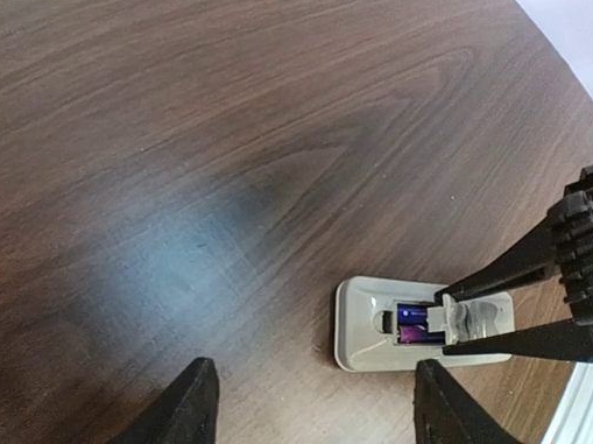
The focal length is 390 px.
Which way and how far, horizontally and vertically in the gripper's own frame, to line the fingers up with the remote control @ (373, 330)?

right by 1 inch, down by 2 inches

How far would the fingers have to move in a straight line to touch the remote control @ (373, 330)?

~4 inches

